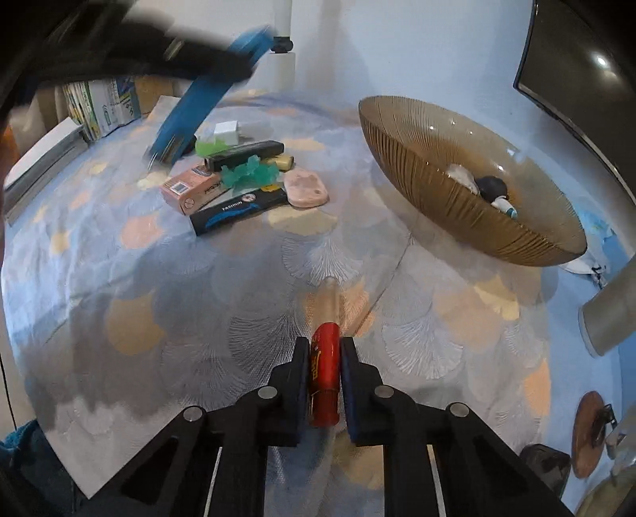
(1) Which is nearer to us in this shot, the bowl at (429,187) or the pink box at (191,189)?
Solution: the bowl
(2) Which is nearer to us in this shot, the pink oval case at (306,193) or the white cube at (227,131)?
Solution: the pink oval case
(3) Which is nearer to us in this shot, the surface at (365,356) or the black-blue box at (239,209)?
Solution: the surface at (365,356)
(4) Which is nearer to us in this shot, the surface at (314,464) or the black bar at (243,153)?
Solution: the surface at (314,464)
(5) Which is nearer to us in this shot, the surface at (146,381) or the surface at (425,421)?
Solution: the surface at (425,421)
(6) Which is nearer to us in this shot, the surface at (240,425) or the surface at (287,484)?
Solution: the surface at (240,425)
(7) Does the surface at (192,239) lie beyond 5 inches of the camera?
Solution: yep
(8) Estimate, in the real 3D scene, the distance from the white cube at (227,131) to the black bar at (243,153).
Solution: 3.4 inches
